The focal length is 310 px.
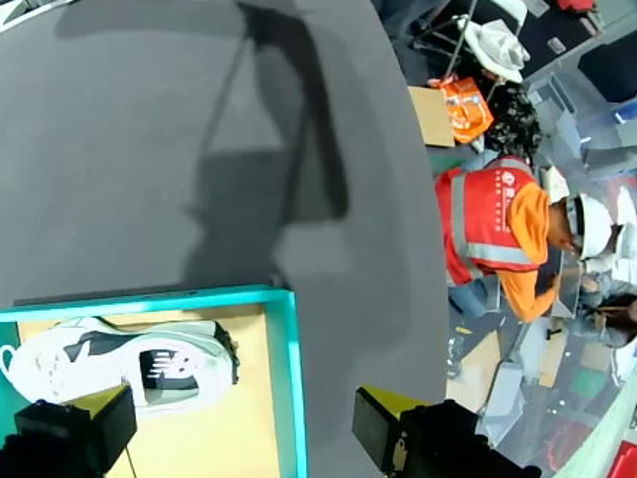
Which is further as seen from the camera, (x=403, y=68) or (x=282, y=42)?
(x=403, y=68)

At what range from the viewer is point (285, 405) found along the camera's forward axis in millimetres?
268

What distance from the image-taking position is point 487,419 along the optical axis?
1368mm

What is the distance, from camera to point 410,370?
0.420 meters

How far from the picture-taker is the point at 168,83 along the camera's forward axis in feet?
1.191

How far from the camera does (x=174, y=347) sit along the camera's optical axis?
0.250 metres

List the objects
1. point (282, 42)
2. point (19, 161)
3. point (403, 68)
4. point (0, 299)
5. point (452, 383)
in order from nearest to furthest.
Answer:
1. point (0, 299)
2. point (19, 161)
3. point (282, 42)
4. point (452, 383)
5. point (403, 68)

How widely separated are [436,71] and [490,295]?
53.16 inches

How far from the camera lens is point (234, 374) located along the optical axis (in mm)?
316

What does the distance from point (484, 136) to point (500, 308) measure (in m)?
0.971

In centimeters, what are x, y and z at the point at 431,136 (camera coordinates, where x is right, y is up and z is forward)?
(56.5, 50.7, 137.5)

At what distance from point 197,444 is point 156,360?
0.472 ft

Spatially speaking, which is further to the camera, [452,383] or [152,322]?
[452,383]

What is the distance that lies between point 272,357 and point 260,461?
0.539ft

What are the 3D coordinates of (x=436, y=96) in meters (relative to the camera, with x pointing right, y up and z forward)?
(0.651, 0.759, 1.409)

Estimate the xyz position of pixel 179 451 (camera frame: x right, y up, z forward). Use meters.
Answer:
(-0.172, -0.277, 0.299)

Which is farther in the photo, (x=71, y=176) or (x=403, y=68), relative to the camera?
(x=403, y=68)

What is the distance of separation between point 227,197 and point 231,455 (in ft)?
1.126

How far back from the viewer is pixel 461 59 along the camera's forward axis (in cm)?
160.4

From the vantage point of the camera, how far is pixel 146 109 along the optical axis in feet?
1.147

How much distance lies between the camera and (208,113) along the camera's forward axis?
374mm

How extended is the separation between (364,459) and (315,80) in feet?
1.928

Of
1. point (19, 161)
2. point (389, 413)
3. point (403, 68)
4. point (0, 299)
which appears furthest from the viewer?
point (403, 68)
